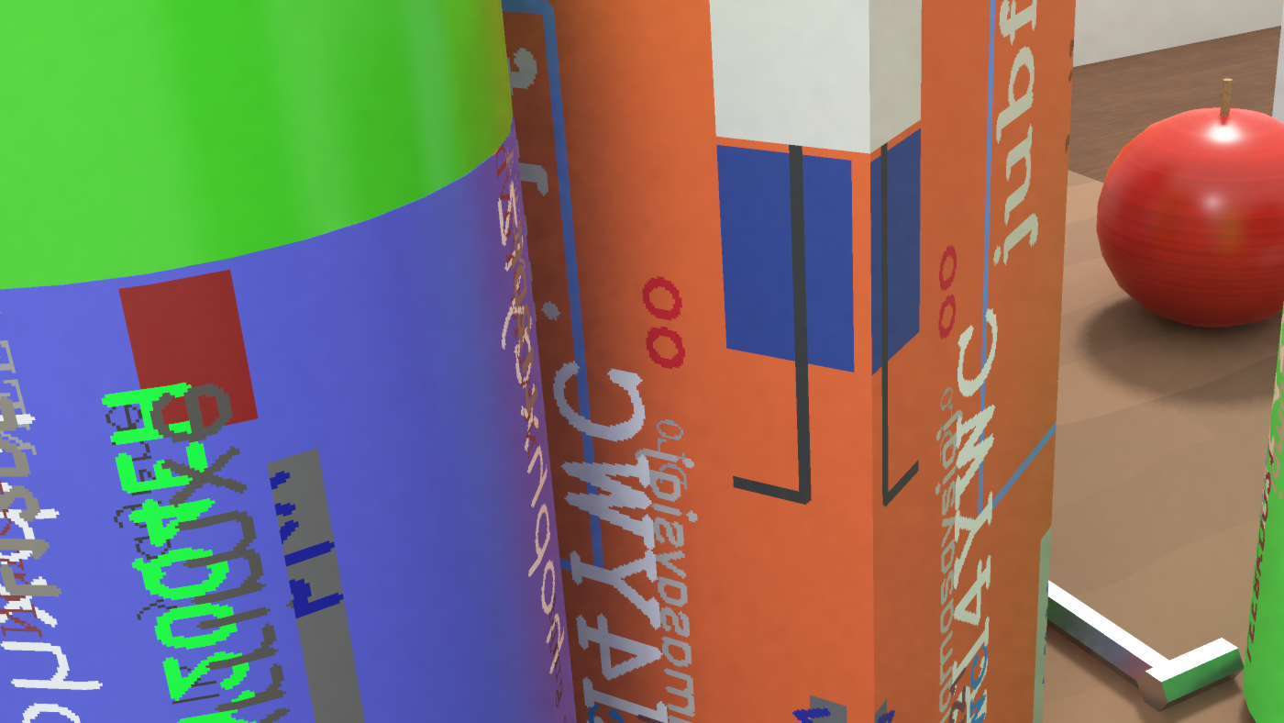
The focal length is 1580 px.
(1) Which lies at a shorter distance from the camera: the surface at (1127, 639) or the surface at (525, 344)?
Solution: The surface at (525, 344).
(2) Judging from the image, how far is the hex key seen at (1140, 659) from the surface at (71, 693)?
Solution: Approximately 22.4 centimeters.
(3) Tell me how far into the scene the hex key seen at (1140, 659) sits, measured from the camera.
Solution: Approximately 30.9 centimeters.
